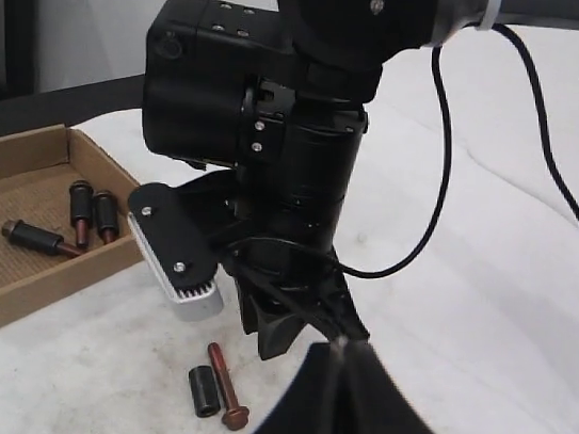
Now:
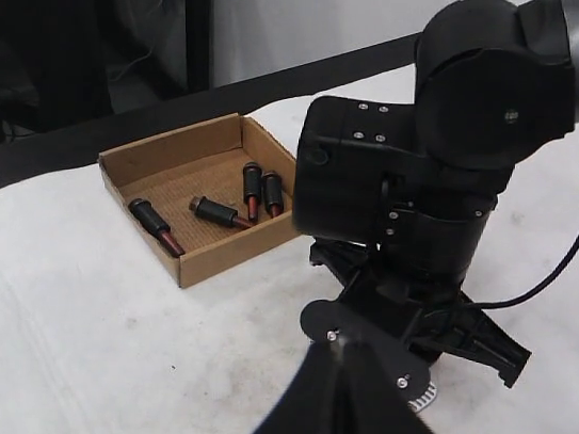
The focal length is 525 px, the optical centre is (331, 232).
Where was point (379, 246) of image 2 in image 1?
moved
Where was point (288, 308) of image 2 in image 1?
[124, 345]
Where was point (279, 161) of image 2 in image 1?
[115, 179]
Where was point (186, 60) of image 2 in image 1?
[3, 58]
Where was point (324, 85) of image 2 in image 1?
hidden
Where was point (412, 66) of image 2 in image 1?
hidden
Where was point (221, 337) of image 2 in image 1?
[42, 385]
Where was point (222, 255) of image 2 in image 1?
[43, 289]
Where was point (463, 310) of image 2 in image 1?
moved
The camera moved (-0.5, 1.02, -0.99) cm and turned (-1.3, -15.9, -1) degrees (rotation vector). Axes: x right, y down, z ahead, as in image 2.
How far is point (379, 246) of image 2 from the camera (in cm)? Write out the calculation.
Same point in image 1: it moved, so can't triangulate
Estimated depth ≈ 30.0 cm
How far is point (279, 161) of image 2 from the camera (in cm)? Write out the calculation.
Same point in image 1: (115, 179)
Lens distortion: small
Without the rotation = (115, 179) rotated by (1.3, 15.9, 1) degrees = (272, 169)
Shift in y = 169 − 161 = 8 px, too small to triangulate
Estimated depth ≈ 54.6 cm
